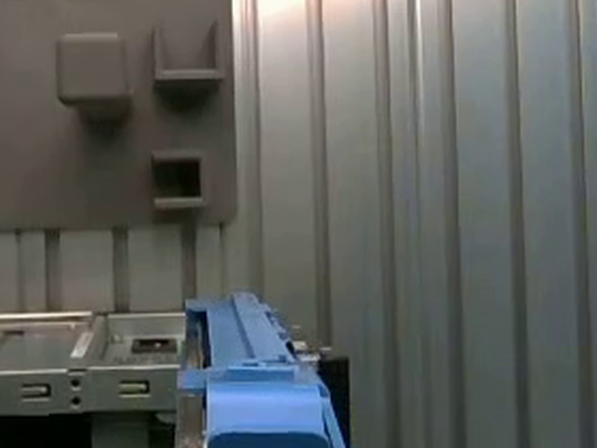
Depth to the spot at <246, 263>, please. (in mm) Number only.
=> 503
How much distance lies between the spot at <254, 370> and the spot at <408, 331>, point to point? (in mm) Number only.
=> 398
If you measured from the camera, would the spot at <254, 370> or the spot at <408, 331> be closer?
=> spot at <254, 370>
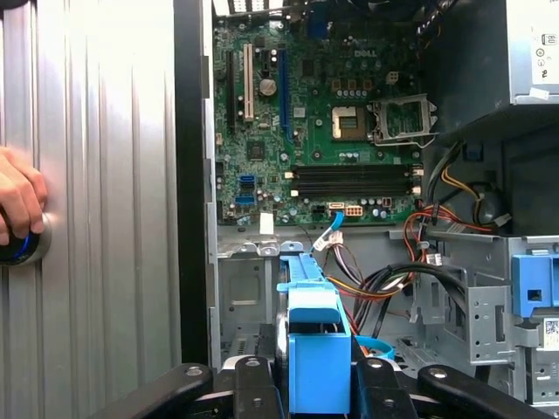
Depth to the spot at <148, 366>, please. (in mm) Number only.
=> 414
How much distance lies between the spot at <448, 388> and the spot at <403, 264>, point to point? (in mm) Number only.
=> 272
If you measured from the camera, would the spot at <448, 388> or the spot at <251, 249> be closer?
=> spot at <448, 388>
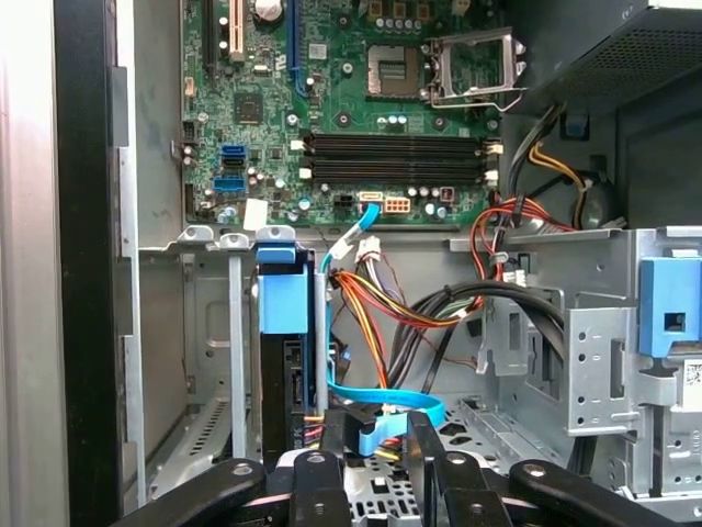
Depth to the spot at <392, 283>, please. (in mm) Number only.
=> 359
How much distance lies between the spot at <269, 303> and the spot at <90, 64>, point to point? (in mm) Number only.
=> 119
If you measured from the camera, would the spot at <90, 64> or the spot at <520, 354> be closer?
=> spot at <90, 64>
